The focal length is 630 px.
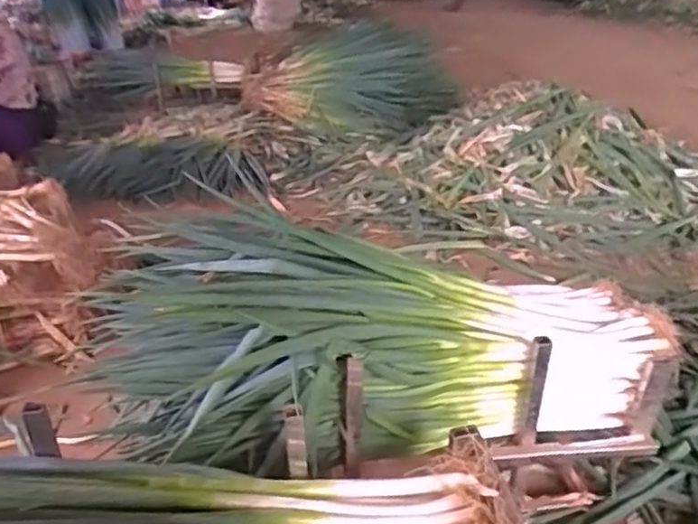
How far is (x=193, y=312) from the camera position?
88.3 centimetres

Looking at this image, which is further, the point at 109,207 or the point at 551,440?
the point at 109,207

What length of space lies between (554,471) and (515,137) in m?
1.364

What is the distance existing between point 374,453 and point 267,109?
2086 millimetres

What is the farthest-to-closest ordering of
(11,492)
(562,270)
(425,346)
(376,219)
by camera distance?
(376,219)
(562,270)
(425,346)
(11,492)

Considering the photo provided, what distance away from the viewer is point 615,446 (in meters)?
1.087

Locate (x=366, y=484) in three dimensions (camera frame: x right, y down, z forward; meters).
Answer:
(0.024, 0.316, 0.880)

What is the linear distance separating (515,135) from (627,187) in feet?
1.397

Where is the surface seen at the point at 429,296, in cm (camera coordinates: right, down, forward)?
(12.9, 5.6, 100.9)

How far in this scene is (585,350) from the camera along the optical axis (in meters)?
1.074

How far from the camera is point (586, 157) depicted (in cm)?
228.4

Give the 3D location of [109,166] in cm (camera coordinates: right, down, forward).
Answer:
(-86.6, -34.4, 225.7)

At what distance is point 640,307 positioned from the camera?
3.617 feet

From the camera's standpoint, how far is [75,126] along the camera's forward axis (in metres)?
2.486

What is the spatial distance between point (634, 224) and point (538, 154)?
39.9cm

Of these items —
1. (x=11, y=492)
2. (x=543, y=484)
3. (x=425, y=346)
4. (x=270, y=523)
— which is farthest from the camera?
(x=543, y=484)

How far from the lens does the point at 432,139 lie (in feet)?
8.220

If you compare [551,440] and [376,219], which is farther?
[376,219]

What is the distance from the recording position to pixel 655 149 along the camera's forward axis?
2309 millimetres

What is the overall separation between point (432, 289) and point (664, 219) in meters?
1.420

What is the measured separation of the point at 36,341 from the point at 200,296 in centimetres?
76.2

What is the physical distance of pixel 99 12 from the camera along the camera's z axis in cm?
260.9

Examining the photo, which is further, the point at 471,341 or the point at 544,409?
the point at 544,409
